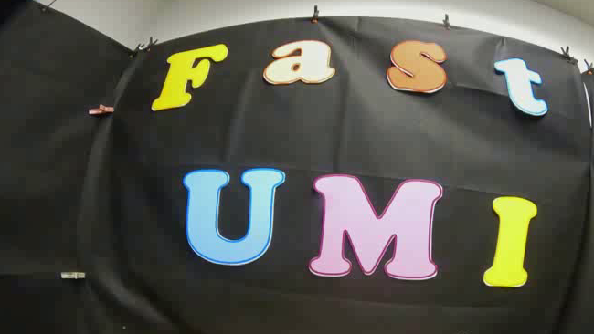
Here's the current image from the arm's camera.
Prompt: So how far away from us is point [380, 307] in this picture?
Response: 71.5cm

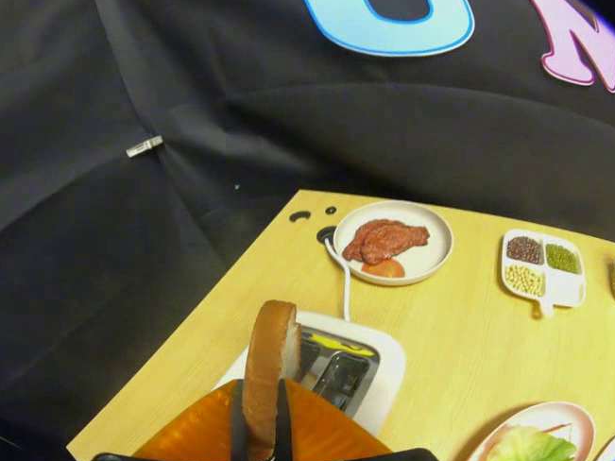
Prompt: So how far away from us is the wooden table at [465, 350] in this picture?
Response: 33.7cm

